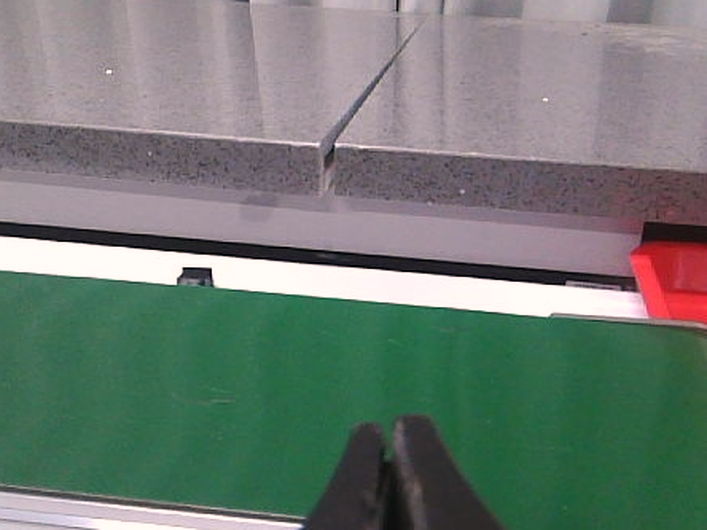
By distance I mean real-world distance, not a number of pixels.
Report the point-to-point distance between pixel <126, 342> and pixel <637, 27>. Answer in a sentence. The vector from pixel <126, 342> to pixel <637, 27> has a length of 87cm.
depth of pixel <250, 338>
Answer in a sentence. From where the picture was taken, pixel <250, 338> is about 36cm away.
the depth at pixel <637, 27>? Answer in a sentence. The scene depth at pixel <637, 27> is 100cm.
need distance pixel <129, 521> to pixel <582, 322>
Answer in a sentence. The estimated distance from pixel <582, 322> to pixel <129, 521> is 22cm.
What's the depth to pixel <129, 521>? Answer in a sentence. Pixel <129, 521> has a depth from the camera of 27cm.
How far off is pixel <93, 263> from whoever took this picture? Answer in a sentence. Along the camera's viewing axis, pixel <93, 263> is 58cm out.
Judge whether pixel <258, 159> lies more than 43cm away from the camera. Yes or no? Yes.
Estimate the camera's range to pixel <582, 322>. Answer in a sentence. The depth of pixel <582, 322> is 37cm.
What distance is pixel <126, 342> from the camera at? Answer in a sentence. The camera is separated from pixel <126, 342> by 35cm.
